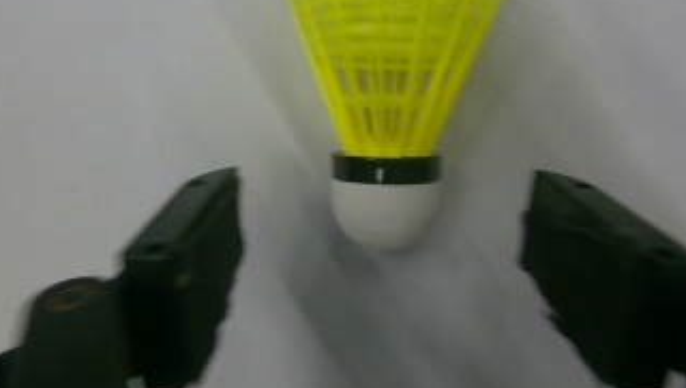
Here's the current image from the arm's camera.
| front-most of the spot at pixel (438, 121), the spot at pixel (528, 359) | The spot at pixel (438, 121) |
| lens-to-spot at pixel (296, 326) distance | 0.13 m |
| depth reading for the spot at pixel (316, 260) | 0.13 m |
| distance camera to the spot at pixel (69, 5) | 0.13 m |
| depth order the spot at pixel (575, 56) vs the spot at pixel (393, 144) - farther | The spot at pixel (575, 56) |
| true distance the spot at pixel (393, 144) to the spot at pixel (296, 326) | 0.06 m |
